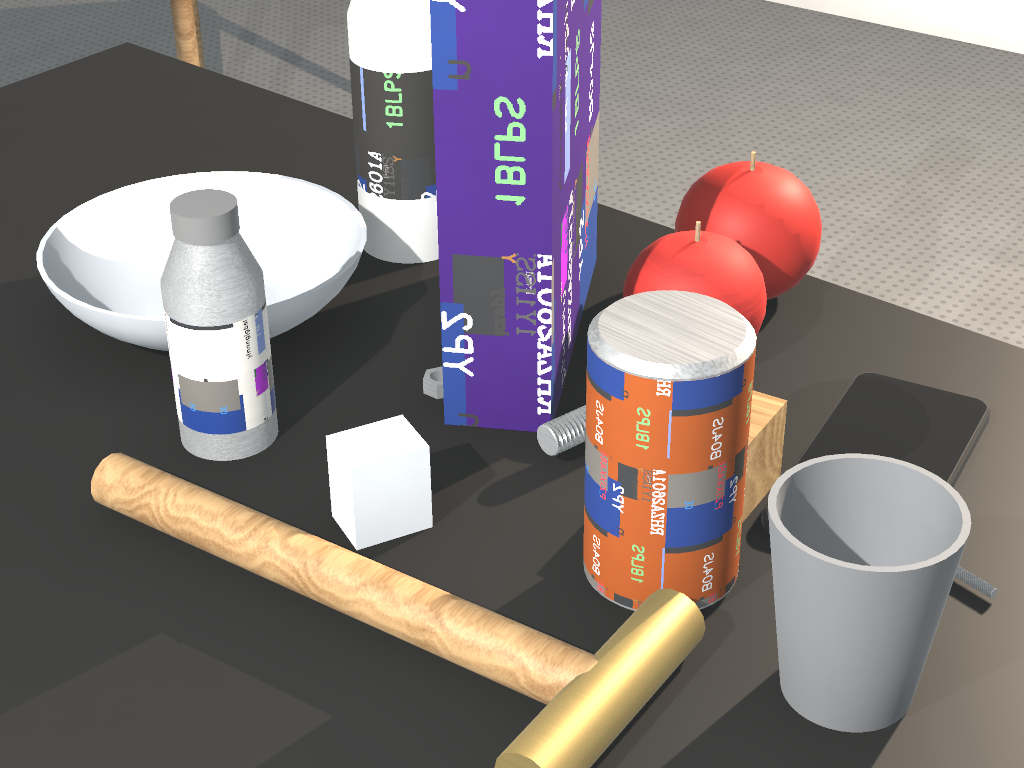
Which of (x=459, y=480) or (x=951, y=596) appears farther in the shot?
(x=459, y=480)

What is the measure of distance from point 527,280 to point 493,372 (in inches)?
2.11

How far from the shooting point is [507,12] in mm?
710

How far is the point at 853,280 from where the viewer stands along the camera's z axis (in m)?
2.324

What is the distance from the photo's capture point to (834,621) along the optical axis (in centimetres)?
61.0

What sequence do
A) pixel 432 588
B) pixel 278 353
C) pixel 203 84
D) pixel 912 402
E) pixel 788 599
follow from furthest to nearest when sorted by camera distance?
pixel 203 84 > pixel 278 353 > pixel 912 402 > pixel 432 588 > pixel 788 599

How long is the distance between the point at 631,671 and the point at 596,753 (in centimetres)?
3.7

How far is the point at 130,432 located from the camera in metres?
0.823

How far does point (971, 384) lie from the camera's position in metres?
0.854

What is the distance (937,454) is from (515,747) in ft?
0.937

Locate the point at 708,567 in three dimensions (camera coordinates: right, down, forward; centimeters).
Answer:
(8.0, 7.5, 69.0)

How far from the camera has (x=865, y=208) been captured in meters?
2.513

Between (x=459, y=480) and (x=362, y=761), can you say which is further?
(x=459, y=480)

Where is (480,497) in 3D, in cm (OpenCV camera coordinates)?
(-1.4, 5.2, 77.5)

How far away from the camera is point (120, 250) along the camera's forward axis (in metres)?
0.947

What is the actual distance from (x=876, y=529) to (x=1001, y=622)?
3.24 inches

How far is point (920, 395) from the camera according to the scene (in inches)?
32.70
